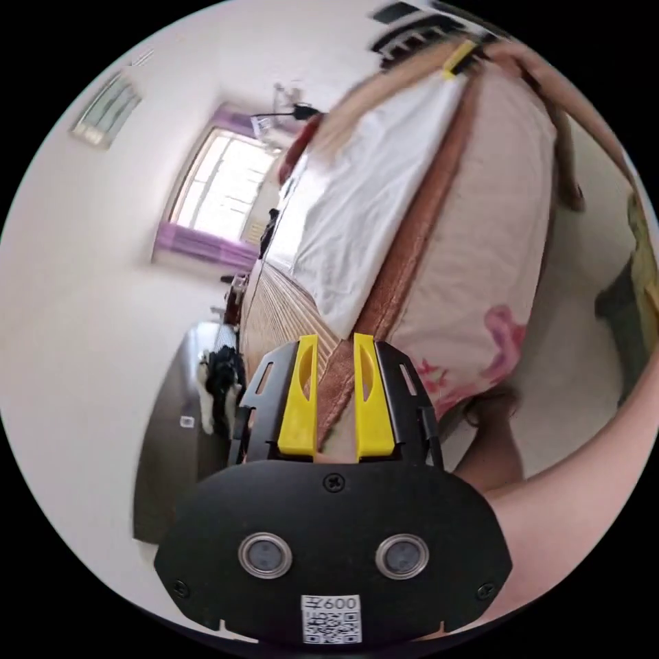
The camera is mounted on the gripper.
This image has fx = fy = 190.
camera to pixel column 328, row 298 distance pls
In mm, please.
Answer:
343
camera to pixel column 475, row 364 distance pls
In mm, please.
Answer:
202
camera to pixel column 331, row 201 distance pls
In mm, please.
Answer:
448
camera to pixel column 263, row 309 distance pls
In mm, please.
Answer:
904
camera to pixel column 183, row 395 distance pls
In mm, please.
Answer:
1249
